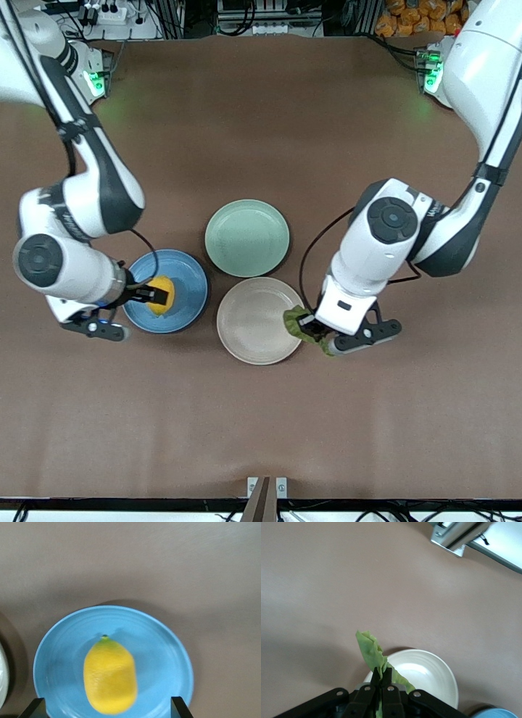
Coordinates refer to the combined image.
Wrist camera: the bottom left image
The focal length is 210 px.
Quick sanity check: pixel (91, 593) more than 0.1 meters out from the camera? Return a boolean. -> true
Depth reading at the lemon at (109, 677) (m)? Reply in plain English. -> In this image, the depth of the lemon at (109, 677) is roughly 0.217 meters.
Guess how far the plate at (165, 661) is from the lens. [m] Reply in plain English. -> From the viewpoint of this photo, the plate at (165, 661) is 0.267 meters away.
I want to know how far pixel (29, 526) is from the camera. [m] Reply in plain English. -> The distance from the camera to pixel (29, 526) is 0.245 meters.
What's the distance to pixel (158, 604) from the camera position (m)? Reply in plain English. -> In camera coordinates, pixel (158, 604) has a depth of 0.260 meters.
Calculate the distance from the plate at (165, 661) to the lemon at (109, 677). [m] Reply in plain English. -> The actual distance between the plate at (165, 661) and the lemon at (109, 677) is close to 0.083 meters.
